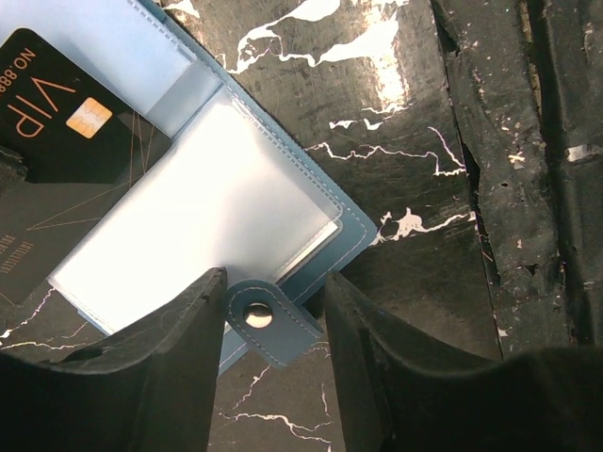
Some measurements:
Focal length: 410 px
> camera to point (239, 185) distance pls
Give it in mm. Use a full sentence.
The distance between the lens and point (239, 185) is 140mm.
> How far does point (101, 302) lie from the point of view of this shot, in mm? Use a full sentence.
From where the picture was taken, point (101, 302) is about 152mm away.
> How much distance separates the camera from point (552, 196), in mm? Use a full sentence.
The range from the camera to point (552, 196) is 152mm.
